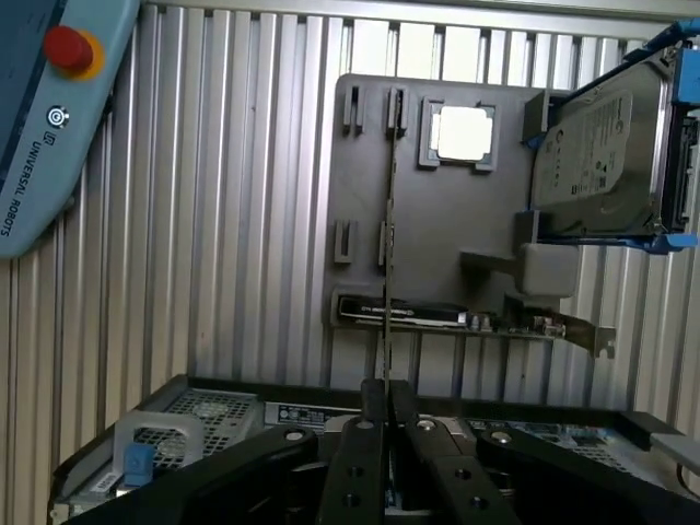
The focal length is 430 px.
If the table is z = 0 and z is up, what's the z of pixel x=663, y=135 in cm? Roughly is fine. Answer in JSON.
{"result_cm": 16}
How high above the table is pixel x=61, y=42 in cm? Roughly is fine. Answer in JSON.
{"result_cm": 6}
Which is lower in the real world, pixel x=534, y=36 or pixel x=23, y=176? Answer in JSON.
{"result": "pixel x=534, y=36"}
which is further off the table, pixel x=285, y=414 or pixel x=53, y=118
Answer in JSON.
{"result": "pixel x=53, y=118"}
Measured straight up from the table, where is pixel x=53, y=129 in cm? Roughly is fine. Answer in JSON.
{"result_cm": 4}
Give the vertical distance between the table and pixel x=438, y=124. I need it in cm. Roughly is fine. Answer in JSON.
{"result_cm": 2}
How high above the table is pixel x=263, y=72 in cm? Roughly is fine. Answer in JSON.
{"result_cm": 0}
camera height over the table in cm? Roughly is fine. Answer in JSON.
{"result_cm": 38}
